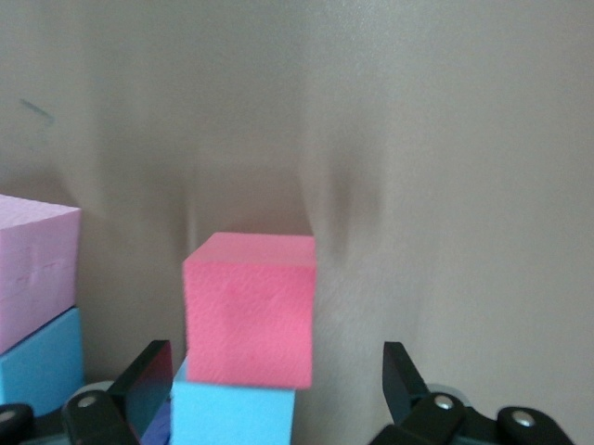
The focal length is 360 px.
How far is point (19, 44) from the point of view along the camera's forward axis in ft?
0.637

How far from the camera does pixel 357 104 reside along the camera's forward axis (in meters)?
0.199

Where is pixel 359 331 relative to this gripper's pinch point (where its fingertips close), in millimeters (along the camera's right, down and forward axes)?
(48, 3, 60)

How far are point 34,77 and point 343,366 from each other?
0.812ft

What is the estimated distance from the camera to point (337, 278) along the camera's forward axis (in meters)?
0.218

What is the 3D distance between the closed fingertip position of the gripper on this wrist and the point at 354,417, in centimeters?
10.7

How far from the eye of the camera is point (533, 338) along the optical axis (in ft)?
0.740

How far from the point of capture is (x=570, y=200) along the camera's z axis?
20.9cm

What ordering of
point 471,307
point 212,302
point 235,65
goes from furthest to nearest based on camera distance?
1. point 471,307
2. point 235,65
3. point 212,302

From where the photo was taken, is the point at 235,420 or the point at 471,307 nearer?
the point at 235,420

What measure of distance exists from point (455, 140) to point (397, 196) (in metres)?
0.044

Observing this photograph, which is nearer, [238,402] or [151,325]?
[238,402]

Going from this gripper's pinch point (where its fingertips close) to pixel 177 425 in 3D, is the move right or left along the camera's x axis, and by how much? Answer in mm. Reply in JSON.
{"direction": "left", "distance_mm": 45}

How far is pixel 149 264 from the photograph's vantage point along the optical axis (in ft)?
0.715

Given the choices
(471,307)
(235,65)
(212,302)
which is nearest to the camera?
(212,302)

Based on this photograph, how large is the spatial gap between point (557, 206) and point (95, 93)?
27.3 cm

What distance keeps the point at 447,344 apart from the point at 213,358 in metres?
0.150

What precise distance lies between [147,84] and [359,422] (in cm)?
24.6

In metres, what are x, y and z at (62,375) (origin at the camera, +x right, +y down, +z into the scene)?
(-0.142, 0.089, 0.213)

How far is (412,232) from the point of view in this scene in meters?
0.213

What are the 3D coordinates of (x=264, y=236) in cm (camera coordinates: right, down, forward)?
(-2.0, 0.6, 20.5)

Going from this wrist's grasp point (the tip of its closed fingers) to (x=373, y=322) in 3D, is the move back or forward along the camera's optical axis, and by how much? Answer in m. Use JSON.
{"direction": "forward", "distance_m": 0.059}

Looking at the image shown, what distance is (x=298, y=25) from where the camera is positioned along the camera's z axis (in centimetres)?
19.2

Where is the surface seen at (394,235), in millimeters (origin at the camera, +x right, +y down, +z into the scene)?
(56, 6, 213)

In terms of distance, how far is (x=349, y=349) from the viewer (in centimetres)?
22.7

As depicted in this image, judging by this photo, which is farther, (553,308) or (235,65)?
(553,308)

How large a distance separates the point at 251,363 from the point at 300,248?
0.059 meters
